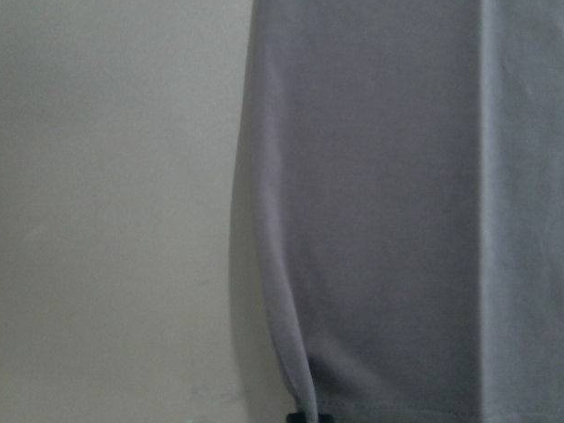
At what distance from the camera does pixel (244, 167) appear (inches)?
6.8 inches
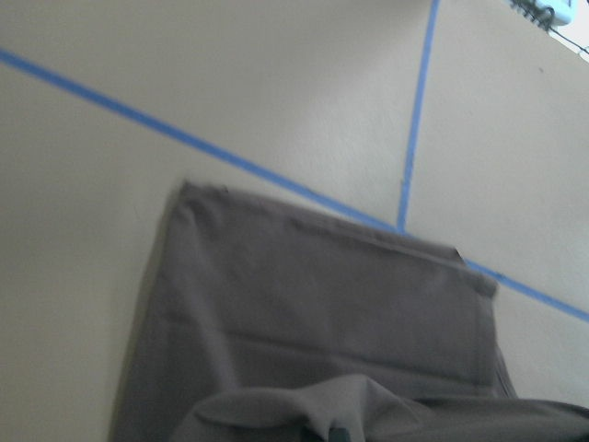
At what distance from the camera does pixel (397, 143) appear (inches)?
17.9 inches
